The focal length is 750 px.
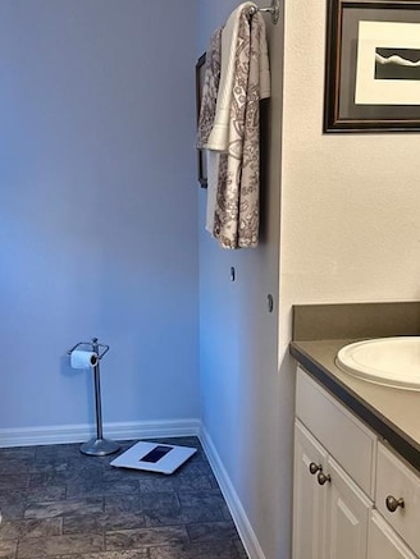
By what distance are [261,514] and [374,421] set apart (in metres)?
1.04

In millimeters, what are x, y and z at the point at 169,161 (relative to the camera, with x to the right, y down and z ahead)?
(-186, -543, 3524)

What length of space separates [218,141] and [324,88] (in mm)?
331

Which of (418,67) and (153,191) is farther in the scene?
(153,191)

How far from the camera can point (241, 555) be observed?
252 centimetres

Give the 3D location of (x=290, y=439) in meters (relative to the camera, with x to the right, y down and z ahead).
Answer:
(0.23, 0.47, 2.14)

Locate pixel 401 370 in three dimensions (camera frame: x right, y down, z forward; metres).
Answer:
(0.50, 0.24, 1.93)

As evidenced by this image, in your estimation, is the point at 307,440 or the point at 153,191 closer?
the point at 307,440

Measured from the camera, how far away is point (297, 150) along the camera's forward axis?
2.02 meters

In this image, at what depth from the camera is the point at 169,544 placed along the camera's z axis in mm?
2609

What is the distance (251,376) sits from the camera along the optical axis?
8.09ft

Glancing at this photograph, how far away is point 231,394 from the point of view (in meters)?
2.85

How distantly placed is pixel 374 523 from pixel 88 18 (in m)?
2.64

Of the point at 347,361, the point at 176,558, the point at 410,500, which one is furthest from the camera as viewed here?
the point at 176,558

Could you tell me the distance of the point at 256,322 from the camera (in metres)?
2.36

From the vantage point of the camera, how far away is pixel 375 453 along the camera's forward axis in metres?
1.48

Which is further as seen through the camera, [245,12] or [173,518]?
[173,518]

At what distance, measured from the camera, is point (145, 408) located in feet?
12.0

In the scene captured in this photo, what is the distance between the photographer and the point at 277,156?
2067mm

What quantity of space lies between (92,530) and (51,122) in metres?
1.79

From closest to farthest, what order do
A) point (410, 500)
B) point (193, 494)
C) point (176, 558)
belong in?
point (410, 500)
point (176, 558)
point (193, 494)

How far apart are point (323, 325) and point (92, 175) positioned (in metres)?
1.73

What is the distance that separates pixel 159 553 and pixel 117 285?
1394 mm
